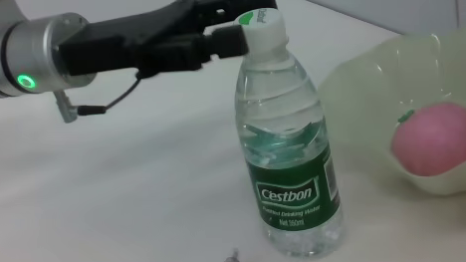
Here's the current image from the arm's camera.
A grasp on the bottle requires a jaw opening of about 6 cm.
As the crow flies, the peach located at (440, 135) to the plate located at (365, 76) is 13 cm.
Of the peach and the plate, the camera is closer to the peach.
